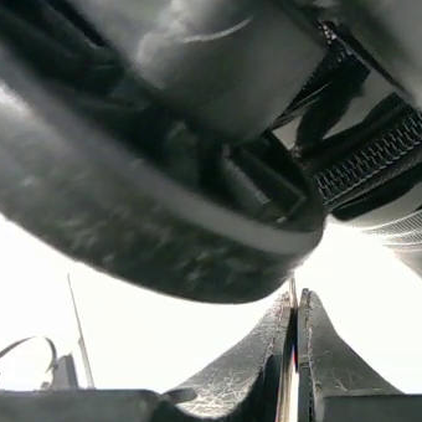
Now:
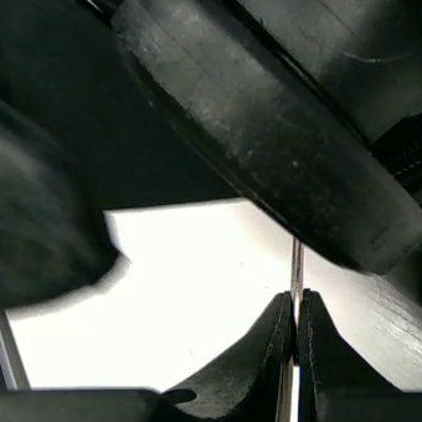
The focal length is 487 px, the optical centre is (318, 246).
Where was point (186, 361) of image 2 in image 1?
hidden
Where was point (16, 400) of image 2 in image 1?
on the gripper
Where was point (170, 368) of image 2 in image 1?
hidden
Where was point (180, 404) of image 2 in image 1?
on the gripper
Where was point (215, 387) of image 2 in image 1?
on the gripper
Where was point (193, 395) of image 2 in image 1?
on the gripper
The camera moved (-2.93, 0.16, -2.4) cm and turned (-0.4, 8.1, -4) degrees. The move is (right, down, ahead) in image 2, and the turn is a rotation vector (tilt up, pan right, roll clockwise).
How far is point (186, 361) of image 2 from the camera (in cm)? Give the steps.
Same point in image 1: hidden, so can't triangulate
Depth by eye ≈ 31.1 cm
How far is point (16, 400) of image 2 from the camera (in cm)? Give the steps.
Same point in image 1: it moves with the camera, so can't triangulate
Depth by eye ≈ 3.2 cm
